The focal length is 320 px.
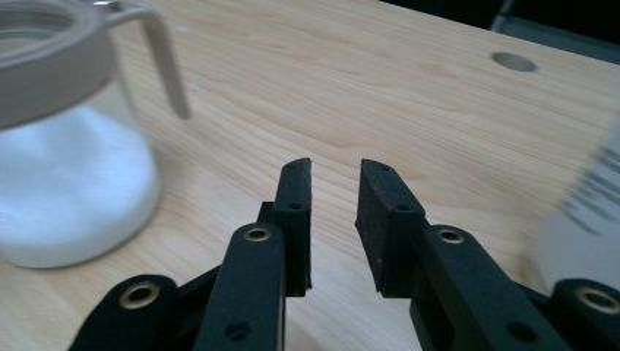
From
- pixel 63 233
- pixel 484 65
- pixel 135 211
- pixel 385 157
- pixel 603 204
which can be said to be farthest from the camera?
pixel 484 65

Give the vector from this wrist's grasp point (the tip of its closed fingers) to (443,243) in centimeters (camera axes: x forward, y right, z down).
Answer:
(-4.5, 2.0, 0.8)

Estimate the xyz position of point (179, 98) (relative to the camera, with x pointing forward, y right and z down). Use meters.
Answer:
(0.173, -0.071, -0.042)

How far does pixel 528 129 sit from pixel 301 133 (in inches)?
7.30

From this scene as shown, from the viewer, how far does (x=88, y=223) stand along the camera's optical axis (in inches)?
5.31

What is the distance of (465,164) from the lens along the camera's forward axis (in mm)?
218

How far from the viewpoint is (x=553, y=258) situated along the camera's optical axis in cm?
12.9

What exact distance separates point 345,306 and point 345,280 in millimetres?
13

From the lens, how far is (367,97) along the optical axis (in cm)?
27.2

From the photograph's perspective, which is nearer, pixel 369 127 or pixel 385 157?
pixel 385 157

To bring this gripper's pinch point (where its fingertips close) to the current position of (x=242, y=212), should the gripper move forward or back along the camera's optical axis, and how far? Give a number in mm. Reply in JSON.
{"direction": "forward", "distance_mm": 61}

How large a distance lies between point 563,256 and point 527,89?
244mm

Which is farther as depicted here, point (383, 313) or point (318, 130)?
point (318, 130)

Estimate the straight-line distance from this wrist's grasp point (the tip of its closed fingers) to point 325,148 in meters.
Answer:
0.109

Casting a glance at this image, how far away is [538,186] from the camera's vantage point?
0.208m

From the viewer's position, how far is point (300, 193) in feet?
0.273

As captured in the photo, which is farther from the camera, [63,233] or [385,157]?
[385,157]

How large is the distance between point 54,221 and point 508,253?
0.214 m

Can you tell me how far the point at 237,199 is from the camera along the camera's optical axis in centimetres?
18.0

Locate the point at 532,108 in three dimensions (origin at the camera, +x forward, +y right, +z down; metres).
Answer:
(0.281, 0.199, -0.059)

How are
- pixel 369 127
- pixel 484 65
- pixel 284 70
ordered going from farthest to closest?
1. pixel 484 65
2. pixel 284 70
3. pixel 369 127

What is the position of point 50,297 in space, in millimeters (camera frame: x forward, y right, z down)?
(133, -109, 52)

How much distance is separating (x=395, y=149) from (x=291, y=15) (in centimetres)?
26.9

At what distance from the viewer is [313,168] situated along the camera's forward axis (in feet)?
0.664

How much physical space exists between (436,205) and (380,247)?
4.86 inches

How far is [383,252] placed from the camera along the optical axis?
3.05 inches

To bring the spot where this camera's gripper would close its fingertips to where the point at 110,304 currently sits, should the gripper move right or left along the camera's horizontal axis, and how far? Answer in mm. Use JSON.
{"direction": "left", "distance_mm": 44}
